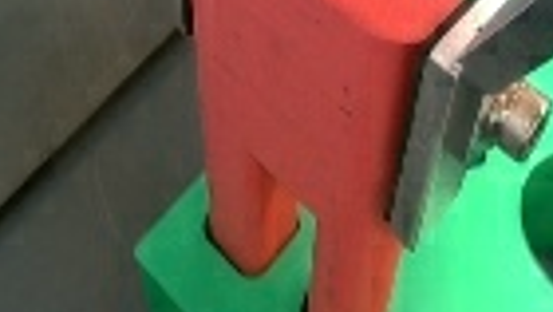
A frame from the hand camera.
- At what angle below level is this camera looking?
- 48°
